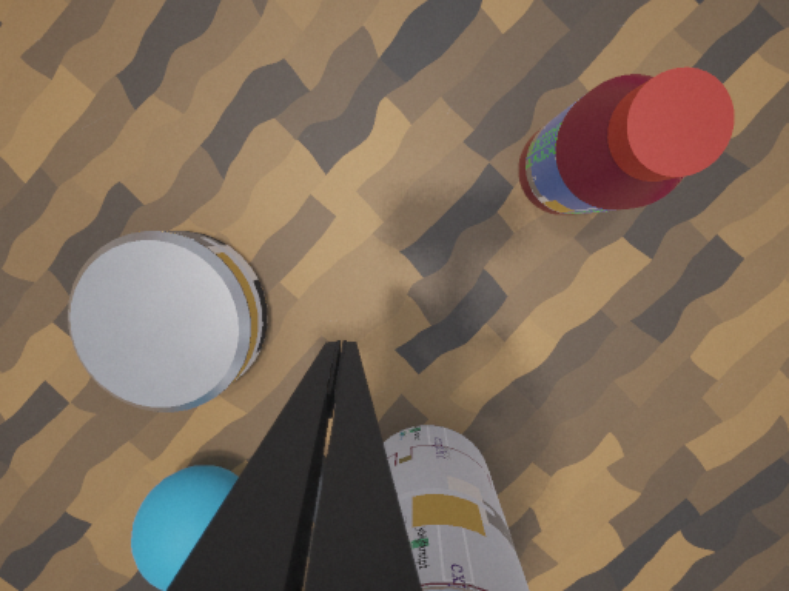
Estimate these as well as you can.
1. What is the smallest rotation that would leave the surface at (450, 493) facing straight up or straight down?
90°.
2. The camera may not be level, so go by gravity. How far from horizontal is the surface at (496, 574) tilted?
90°.
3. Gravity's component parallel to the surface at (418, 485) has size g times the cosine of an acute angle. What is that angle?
0°.
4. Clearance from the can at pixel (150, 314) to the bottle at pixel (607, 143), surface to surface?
13.9 cm.
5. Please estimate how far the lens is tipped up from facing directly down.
8°.
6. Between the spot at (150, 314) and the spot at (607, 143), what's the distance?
19.6 cm.
